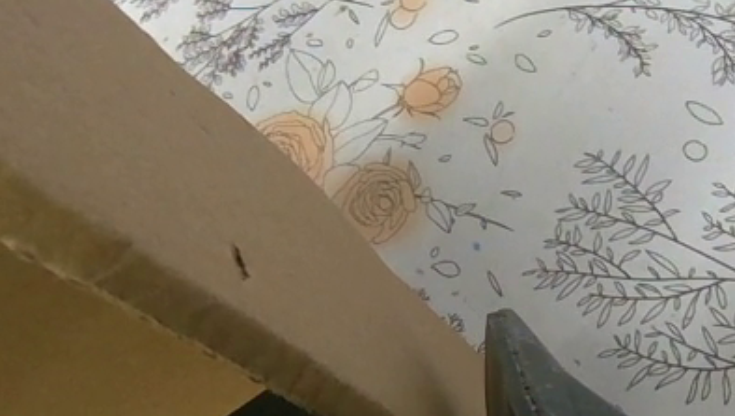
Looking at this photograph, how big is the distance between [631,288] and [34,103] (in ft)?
0.528

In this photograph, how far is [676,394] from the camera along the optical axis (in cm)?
18.6

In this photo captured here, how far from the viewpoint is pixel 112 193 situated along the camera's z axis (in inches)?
3.03

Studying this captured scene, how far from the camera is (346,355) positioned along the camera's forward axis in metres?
0.102

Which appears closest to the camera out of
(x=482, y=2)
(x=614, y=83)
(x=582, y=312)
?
(x=582, y=312)

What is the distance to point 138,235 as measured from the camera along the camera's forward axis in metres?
0.075

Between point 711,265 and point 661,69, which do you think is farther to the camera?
point 661,69

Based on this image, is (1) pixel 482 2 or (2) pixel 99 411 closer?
(2) pixel 99 411

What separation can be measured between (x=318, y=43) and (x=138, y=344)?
0.141 m

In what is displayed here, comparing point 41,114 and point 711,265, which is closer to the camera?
point 41,114

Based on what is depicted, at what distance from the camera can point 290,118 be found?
0.274m

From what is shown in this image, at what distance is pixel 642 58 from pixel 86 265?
0.629 feet

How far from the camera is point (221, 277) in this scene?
85 millimetres

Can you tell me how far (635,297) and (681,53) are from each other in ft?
0.237

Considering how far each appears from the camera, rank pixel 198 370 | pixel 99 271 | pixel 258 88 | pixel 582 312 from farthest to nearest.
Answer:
pixel 258 88 > pixel 582 312 > pixel 198 370 > pixel 99 271

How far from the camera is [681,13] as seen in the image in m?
0.225

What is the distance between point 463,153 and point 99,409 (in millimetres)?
121

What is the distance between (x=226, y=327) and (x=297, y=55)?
0.698 feet

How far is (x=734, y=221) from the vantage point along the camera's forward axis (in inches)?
7.70

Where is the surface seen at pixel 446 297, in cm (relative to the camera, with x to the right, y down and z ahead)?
(2.2, 2.5, 22.3)

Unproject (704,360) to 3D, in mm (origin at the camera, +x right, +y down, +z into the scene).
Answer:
(81, 37, 186)

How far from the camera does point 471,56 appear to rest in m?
0.252

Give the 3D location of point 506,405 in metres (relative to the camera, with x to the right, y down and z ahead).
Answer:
(0.019, 0.027, 0.108)
